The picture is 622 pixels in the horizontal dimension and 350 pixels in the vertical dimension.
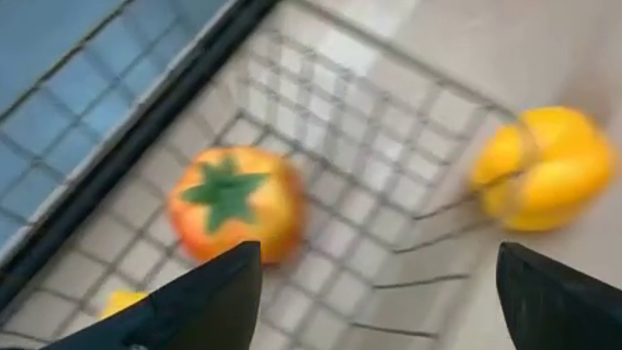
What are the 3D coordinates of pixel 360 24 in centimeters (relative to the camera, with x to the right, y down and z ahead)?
(4.4, -13.0, 39.1)

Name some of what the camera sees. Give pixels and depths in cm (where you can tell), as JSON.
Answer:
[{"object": "orange tomato", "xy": [234, 202], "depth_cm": 26.1}, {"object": "yellow lemon", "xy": [121, 303]}]

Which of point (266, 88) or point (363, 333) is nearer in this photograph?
point (363, 333)

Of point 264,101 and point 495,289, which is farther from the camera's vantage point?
point 264,101

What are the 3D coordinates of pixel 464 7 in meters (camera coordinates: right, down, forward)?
(0.137, -0.149, 0.397)

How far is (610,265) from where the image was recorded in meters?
0.305

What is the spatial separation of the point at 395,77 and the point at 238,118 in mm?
131

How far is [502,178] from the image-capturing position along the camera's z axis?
0.885 feet

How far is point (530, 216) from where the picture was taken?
0.900 feet

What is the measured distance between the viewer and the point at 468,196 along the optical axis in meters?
0.328

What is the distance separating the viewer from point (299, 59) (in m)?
0.378

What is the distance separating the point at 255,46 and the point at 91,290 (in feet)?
0.727

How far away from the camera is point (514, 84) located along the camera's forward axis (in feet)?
1.197

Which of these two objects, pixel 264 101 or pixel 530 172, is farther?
pixel 264 101

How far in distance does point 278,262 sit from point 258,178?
0.074 m

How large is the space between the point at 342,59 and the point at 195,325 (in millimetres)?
333

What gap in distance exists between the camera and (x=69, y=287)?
1.017 ft

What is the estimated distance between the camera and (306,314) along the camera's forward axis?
299mm
